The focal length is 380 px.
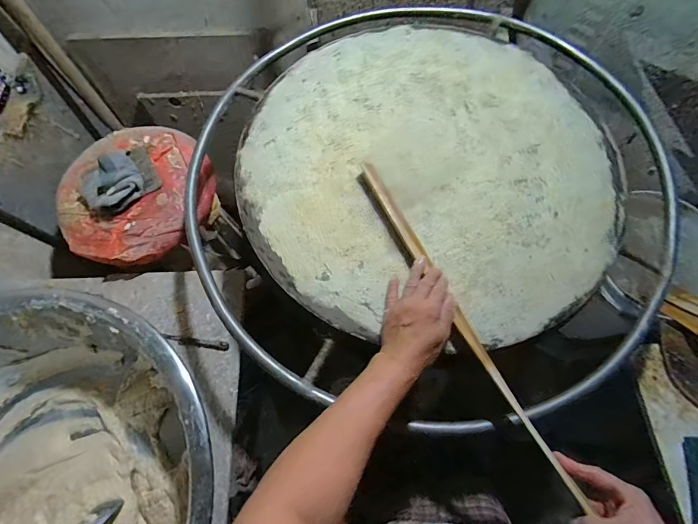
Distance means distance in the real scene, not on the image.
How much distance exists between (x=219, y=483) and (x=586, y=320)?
2.576 ft

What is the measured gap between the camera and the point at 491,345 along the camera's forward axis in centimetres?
51.3

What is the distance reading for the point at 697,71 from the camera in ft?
2.383

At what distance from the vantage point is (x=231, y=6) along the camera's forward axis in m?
0.895

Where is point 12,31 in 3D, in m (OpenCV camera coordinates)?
(-0.781, -0.536, 0.882)

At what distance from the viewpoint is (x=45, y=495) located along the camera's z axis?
0.640 m

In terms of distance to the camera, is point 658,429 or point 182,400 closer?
point 182,400

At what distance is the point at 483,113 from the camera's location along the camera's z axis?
2.147ft

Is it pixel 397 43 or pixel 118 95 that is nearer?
pixel 397 43

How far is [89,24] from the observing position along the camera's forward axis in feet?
3.021

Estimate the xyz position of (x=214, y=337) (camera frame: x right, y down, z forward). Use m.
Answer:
(-0.261, 0.146, 0.744)

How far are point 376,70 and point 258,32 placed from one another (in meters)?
0.424

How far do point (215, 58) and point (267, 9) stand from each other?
0.213 m

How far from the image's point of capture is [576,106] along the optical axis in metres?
0.658

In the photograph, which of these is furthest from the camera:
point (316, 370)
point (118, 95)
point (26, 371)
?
point (118, 95)

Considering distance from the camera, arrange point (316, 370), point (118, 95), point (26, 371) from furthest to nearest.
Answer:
1. point (118, 95)
2. point (26, 371)
3. point (316, 370)

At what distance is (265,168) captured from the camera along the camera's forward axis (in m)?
0.632

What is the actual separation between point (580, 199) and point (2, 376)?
3.450ft

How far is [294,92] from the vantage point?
0.689 meters

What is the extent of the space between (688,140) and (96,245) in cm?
123.3

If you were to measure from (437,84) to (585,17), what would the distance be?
0.457 meters

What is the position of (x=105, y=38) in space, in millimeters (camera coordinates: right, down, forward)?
(-612, -563, 954)

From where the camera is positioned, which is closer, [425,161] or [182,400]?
[182,400]
